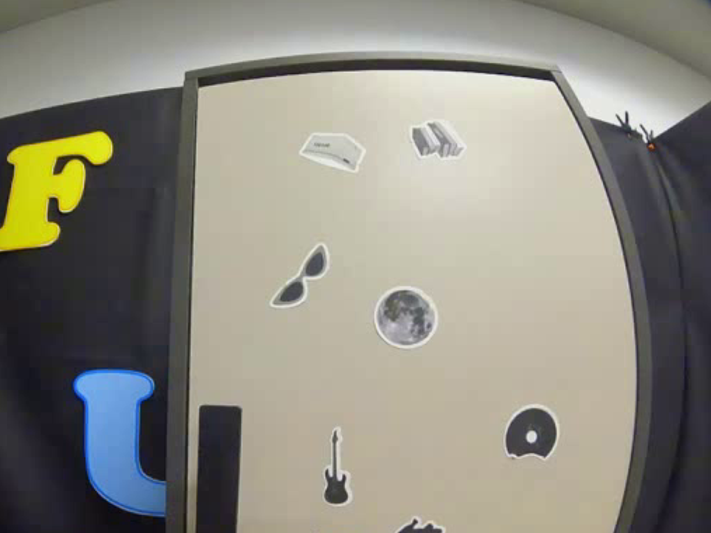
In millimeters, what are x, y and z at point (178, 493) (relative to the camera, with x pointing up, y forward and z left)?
(-198, 284, 127)

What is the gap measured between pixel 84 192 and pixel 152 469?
0.633 m

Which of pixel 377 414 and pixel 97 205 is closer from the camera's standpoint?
pixel 377 414

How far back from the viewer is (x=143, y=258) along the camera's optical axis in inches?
29.67

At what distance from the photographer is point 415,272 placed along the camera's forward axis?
1.156 feet

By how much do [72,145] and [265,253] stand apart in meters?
0.755

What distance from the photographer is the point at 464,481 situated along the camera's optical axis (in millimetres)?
295

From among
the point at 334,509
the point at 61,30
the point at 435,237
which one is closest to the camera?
the point at 334,509

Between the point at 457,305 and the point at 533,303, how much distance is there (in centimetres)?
6.4

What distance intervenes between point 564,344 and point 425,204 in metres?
0.166

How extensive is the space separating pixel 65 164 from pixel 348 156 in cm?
73.6

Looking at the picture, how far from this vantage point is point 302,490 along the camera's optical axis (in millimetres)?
290

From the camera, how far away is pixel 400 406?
31.6 cm

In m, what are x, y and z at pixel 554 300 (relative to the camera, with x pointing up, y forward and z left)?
(-0.023, 0.340, -0.163)

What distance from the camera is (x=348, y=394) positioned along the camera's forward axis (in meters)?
0.318

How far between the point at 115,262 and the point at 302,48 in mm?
826

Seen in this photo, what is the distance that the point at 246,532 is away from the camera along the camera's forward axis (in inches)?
10.85

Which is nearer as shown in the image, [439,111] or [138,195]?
[439,111]

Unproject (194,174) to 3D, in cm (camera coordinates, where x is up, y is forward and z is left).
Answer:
(9.7, 38.0, 13.8)

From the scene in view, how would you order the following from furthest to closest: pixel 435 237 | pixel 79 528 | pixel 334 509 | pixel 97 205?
pixel 97 205
pixel 79 528
pixel 435 237
pixel 334 509

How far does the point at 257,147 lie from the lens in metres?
0.386

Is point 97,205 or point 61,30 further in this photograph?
point 61,30

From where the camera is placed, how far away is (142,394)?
2.206ft
